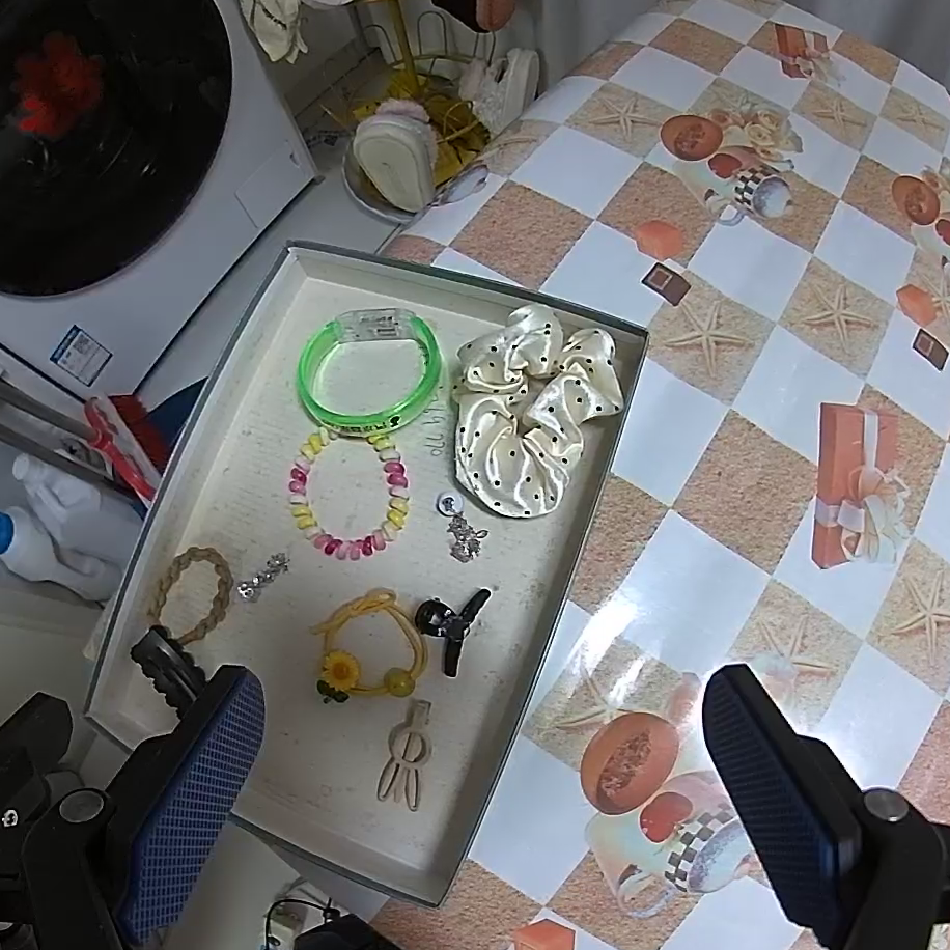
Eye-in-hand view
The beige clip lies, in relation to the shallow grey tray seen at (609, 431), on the left side of it in the image.
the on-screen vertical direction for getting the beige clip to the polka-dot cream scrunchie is up
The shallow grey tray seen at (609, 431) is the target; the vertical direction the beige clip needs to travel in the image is up.
